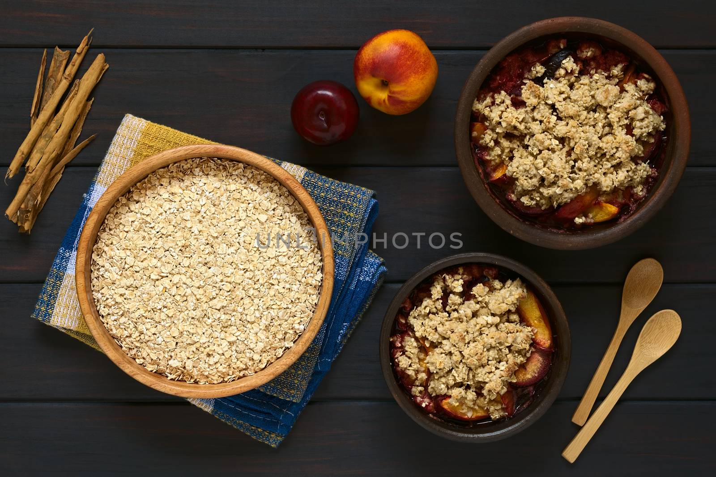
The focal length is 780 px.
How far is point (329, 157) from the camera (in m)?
0.681
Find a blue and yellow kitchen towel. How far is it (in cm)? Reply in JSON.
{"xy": [344, 303], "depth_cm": 66.6}
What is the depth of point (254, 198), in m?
0.622
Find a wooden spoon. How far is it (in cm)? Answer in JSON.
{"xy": [631, 310], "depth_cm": 68.5}
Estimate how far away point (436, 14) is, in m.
0.675
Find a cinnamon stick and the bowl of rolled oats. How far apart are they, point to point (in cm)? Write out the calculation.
Cinnamon stick: at (59, 134), depth ≈ 67.2 cm
Bowl of rolled oats: at (204, 272), depth ≈ 61.3 cm
Gap across the image ≈ 17.9 cm
Depth gap = 67.2 - 61.3 = 5.9 cm
Straight-line distance = √(gap across the image² + depth gap²) = √(17.9² + 5.9²) = 18.8 cm
